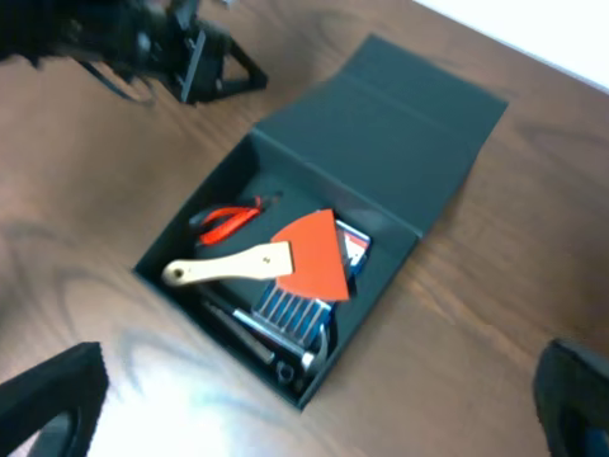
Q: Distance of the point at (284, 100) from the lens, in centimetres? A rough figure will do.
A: 52 centimetres
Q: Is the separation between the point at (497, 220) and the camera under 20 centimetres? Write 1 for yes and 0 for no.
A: 0
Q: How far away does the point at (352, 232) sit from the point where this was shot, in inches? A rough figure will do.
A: 17 inches
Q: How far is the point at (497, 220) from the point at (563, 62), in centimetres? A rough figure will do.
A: 23 centimetres
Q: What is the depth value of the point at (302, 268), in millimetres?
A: 416 millimetres
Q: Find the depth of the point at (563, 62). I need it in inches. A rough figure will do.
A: 20 inches
